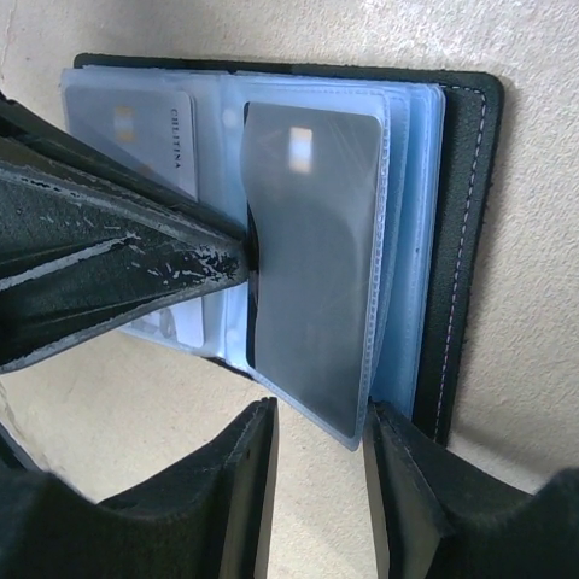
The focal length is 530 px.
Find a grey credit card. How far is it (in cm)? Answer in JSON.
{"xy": [309, 147], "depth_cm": 13.4}
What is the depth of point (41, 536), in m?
0.038
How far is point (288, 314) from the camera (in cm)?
15.8
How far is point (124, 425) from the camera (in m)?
0.254
